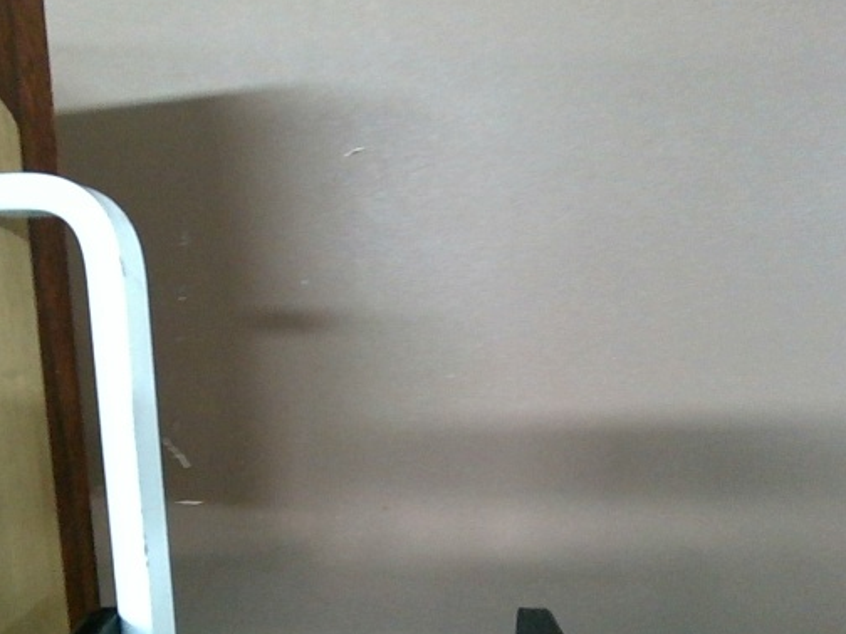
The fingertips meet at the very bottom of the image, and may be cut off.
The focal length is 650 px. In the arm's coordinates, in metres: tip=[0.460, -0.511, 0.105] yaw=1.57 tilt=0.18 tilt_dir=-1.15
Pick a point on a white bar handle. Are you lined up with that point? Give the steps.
White bar handle: at (106, 237)
Spot straight below the gripper: (388, 481)
Offset right in the picture ≈ -0.035 m
Offset up in the picture ≈ 0.095 m
Picture right, in the arm's axes = (cos(yaw), sin(yaw)) = (cos(1.57), sin(1.57)) = (0.001, 1.000)
Picture up, in the arm's axes = (-sin(yaw), cos(yaw)) = (-1.000, 0.001)
Move = offset right * picture right + offset up * picture up = -0.035 * (0.001, 1.000) + 0.095 * (-1.000, 0.001) = (-0.095, -0.035) m
New position = tip + move = (0.460, -0.511) + (-0.095, -0.035) = (0.365, -0.546) m
Length of the move = sqrt((-0.095)^2 + (-0.035)^2) = 0.101 m
Lined up (within 0.02 m)? 0.101 >= 0.02, so no
